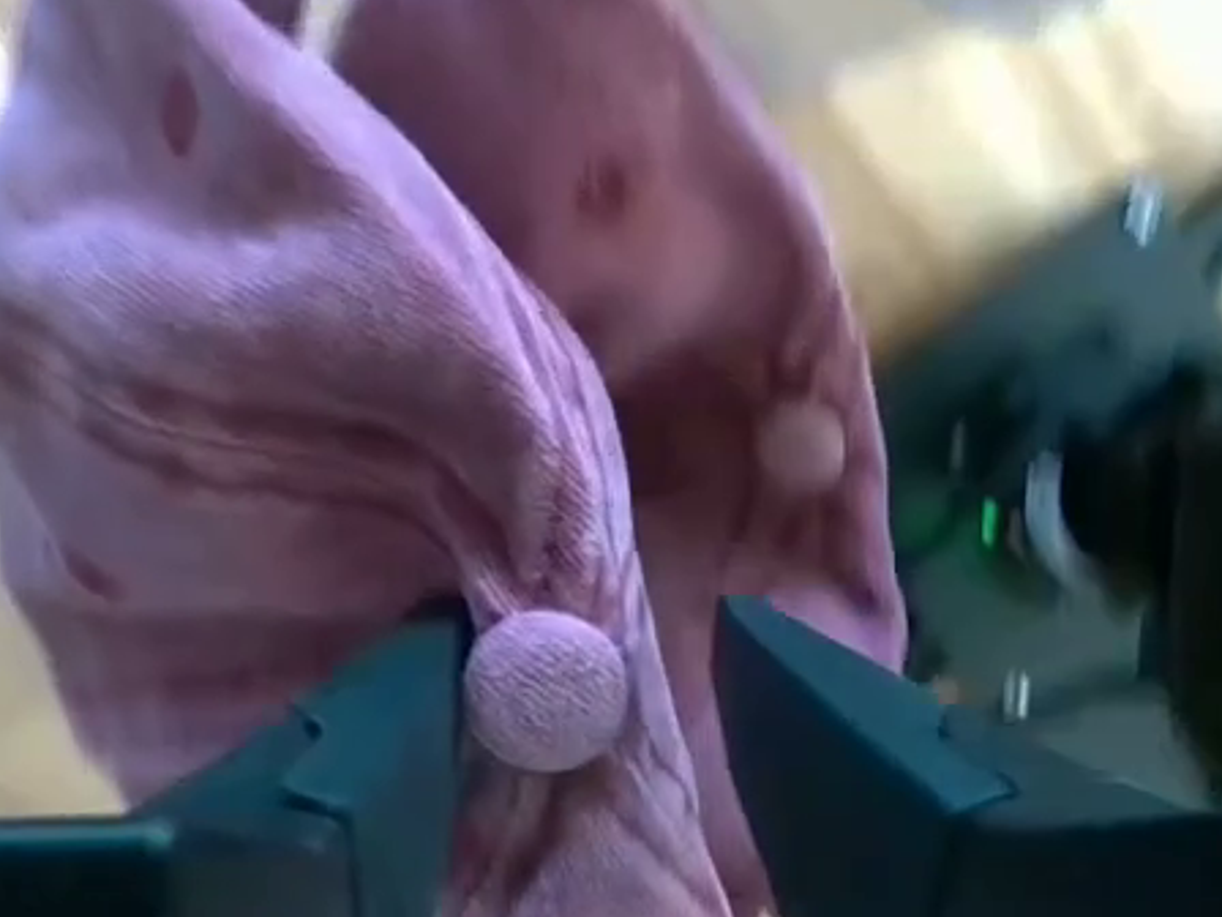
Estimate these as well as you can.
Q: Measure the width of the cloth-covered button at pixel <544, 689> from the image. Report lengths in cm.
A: 1.6 cm
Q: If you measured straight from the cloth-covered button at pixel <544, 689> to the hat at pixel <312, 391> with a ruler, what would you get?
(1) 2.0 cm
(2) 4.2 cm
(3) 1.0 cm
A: (2)
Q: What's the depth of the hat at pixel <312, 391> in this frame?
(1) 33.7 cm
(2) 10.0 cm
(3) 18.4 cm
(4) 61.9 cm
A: (2)
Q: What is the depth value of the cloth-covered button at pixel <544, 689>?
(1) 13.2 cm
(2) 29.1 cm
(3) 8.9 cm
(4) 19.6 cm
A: (3)
